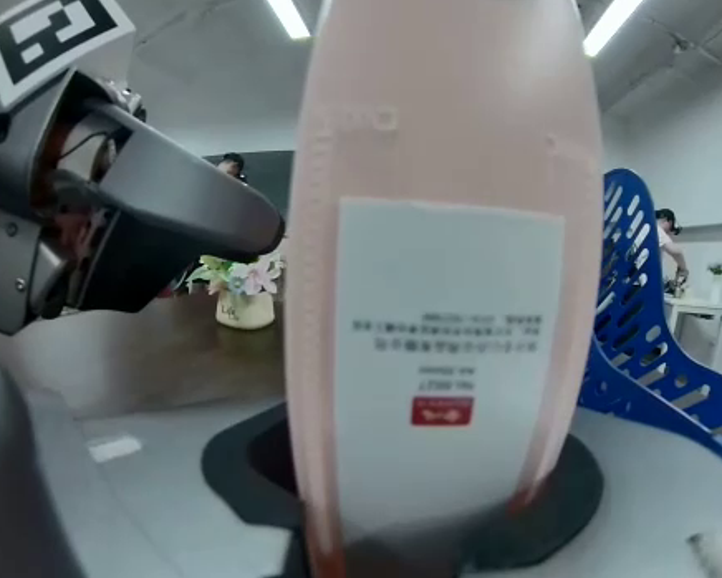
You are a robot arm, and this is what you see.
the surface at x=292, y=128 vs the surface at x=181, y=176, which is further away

The surface at x=292, y=128

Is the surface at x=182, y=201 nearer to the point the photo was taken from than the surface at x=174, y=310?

Yep

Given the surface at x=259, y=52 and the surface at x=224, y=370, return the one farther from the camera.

The surface at x=259, y=52

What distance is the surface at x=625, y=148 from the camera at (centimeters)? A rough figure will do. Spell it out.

One hundred seventy-six centimetres

